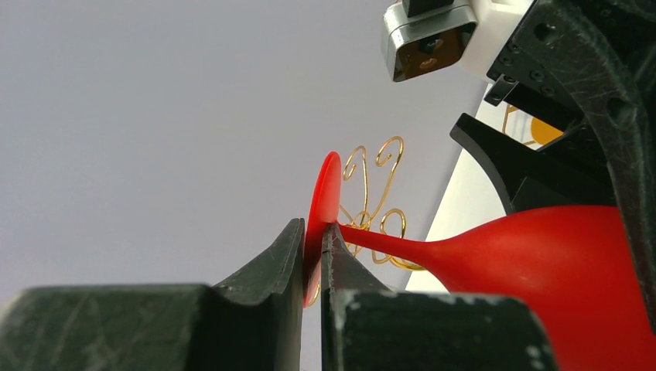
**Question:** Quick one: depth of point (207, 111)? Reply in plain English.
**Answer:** 24 in, roughly.

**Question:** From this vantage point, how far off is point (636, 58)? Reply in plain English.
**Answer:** Point (636, 58) sits about 4 in away.

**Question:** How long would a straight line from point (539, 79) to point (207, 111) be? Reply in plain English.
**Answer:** Straight line: 23 in.

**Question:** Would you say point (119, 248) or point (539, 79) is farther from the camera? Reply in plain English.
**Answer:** Point (119, 248) is further away.

